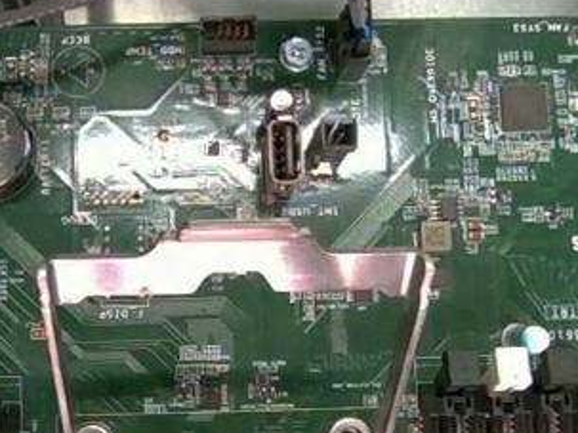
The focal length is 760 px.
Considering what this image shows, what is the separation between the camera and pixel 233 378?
6.39 inches

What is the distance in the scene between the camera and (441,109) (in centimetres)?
18.4

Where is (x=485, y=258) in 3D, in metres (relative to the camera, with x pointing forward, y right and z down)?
(0.177, 0.043, 0.010)

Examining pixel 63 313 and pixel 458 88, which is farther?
pixel 458 88

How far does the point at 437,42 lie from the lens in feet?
0.61

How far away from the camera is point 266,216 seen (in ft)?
0.56

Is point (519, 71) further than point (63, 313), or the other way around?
point (519, 71)

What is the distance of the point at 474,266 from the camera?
0.578 ft

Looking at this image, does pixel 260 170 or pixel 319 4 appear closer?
pixel 260 170

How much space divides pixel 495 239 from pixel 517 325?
20mm

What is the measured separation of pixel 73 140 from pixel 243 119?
3.9 centimetres

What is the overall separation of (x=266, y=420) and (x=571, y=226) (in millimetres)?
82

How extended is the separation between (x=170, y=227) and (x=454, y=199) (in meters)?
0.06

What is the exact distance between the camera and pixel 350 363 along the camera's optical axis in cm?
16.7

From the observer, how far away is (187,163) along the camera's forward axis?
0.564 ft

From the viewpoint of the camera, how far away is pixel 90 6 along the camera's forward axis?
0.628 feet

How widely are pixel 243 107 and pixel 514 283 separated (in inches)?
2.85

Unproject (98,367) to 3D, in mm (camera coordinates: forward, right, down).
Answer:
(158, -41, 33)

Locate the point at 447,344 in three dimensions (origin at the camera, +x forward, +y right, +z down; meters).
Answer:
(0.171, 0.035, 0.029)

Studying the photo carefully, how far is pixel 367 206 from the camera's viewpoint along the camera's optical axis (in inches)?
6.92

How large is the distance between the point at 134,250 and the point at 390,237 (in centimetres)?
5.7
